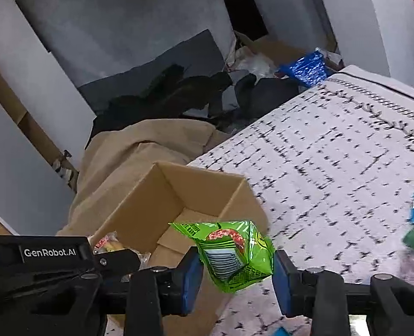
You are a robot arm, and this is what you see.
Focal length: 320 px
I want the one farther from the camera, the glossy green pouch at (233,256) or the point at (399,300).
glossy green pouch at (233,256)
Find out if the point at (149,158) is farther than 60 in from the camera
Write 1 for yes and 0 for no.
0
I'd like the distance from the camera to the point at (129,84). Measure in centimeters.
178.3
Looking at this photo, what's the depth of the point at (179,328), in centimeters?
26.7
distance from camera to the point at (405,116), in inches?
14.8
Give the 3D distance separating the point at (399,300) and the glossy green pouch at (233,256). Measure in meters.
0.073
